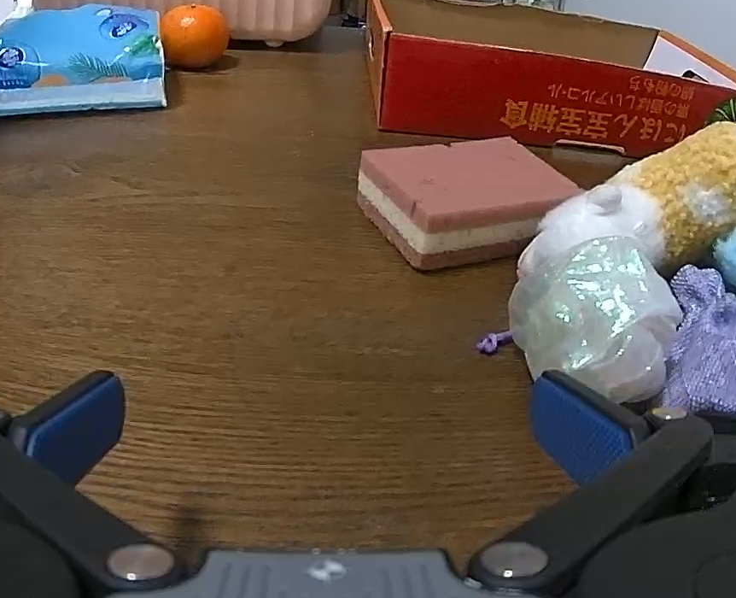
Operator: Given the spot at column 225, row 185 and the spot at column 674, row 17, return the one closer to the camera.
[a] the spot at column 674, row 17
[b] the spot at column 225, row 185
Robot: b
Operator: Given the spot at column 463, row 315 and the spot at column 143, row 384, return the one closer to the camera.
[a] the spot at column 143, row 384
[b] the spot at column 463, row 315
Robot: a
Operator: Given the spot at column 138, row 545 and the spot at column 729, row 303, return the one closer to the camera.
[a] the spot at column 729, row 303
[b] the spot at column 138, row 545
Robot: b
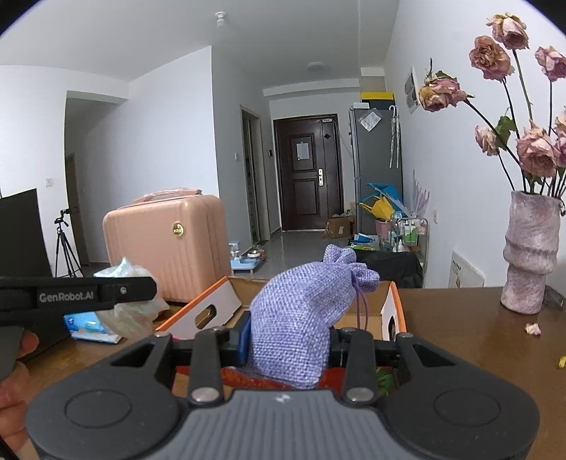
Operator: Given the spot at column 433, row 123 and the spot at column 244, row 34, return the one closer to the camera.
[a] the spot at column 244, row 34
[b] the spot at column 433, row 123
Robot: b
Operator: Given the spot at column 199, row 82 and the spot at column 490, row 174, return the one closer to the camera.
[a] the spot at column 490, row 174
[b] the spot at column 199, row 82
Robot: a
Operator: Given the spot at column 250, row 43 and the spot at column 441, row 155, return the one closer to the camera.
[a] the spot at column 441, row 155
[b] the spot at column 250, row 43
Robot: a
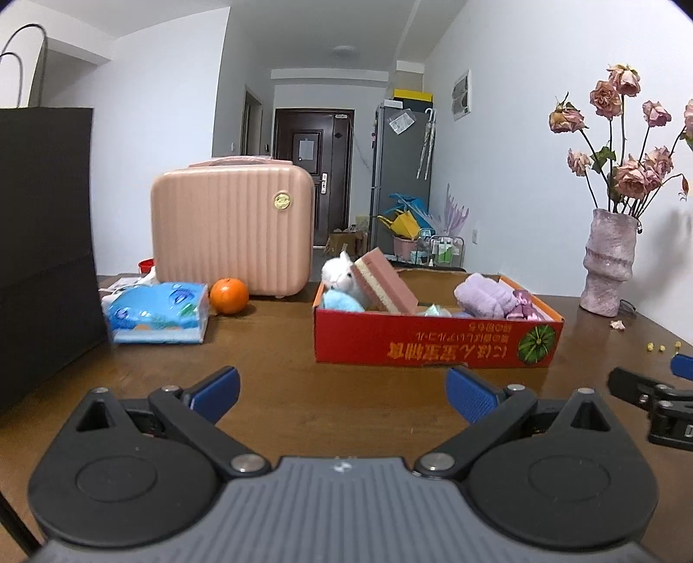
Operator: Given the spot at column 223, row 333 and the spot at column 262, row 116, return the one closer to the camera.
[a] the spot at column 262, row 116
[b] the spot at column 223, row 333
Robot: b
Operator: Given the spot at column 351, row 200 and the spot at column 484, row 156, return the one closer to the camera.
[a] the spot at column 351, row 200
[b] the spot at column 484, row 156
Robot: b
